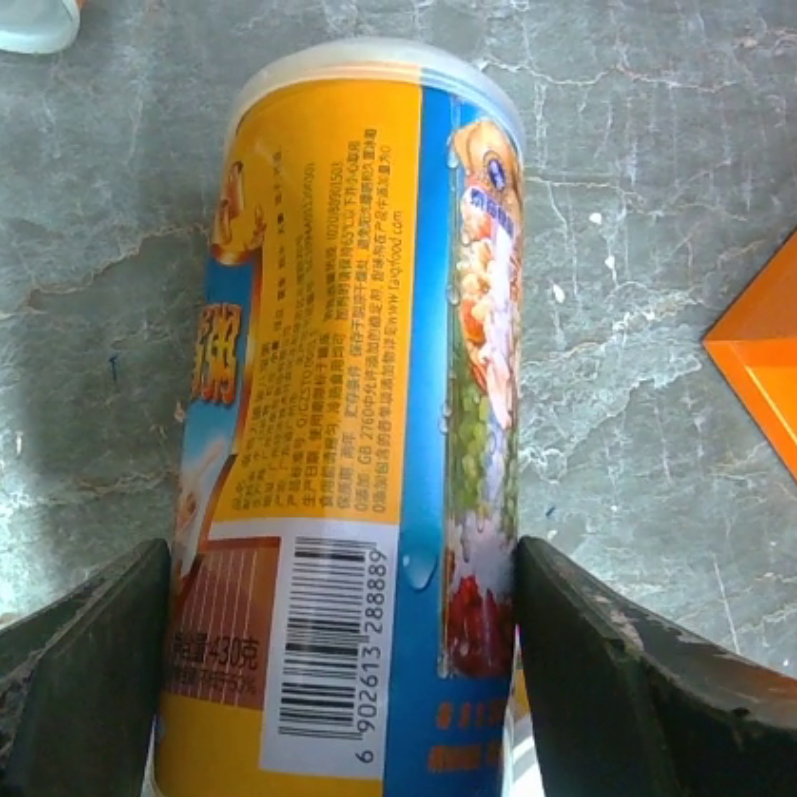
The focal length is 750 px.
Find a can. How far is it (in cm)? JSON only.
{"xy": [331, 731], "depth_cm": 10.8}
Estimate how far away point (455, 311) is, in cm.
12.7
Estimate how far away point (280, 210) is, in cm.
13.2
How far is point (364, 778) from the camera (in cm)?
10.7
